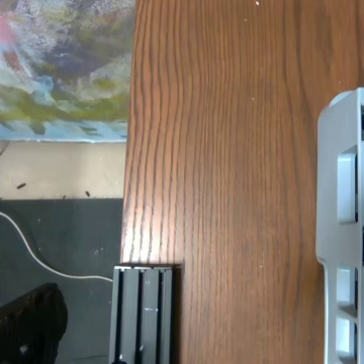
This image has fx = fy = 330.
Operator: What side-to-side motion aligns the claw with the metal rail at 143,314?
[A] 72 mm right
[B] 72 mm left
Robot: B
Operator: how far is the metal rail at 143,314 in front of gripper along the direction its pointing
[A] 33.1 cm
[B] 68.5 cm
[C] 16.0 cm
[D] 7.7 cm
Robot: C
